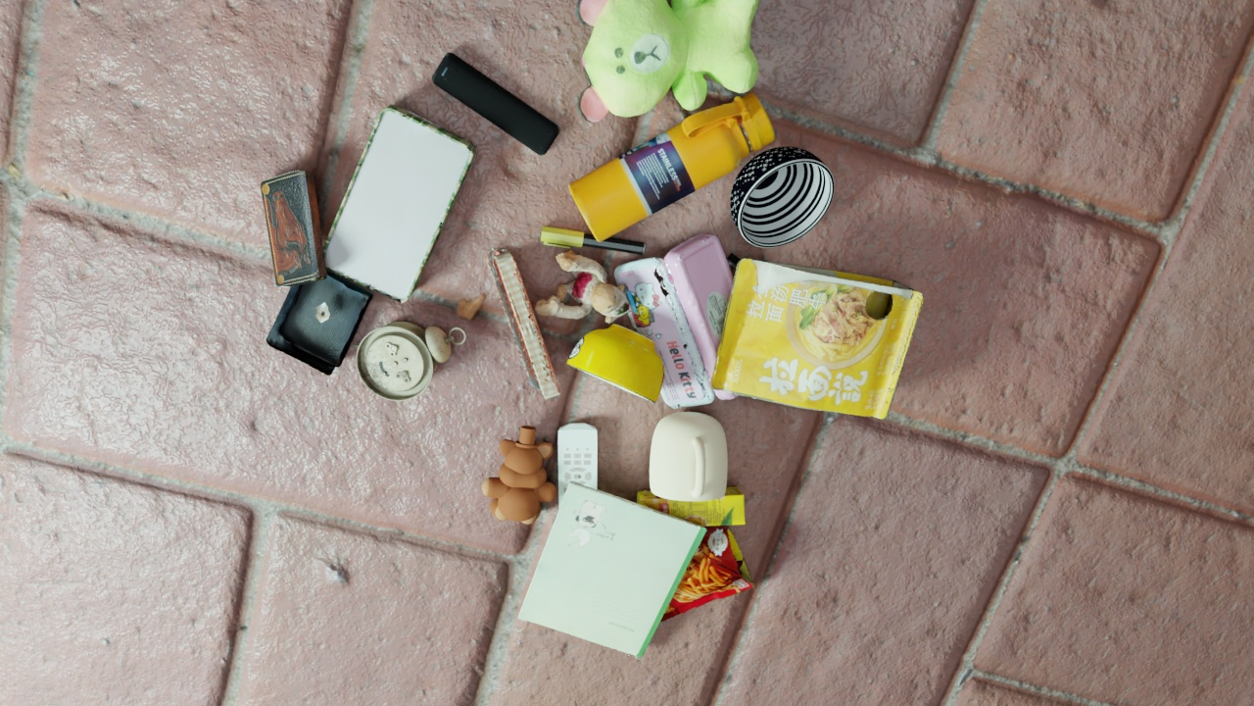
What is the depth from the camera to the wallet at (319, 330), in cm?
107.8
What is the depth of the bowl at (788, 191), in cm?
103.5
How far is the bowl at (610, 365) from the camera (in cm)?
107.3
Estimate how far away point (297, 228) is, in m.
1.011
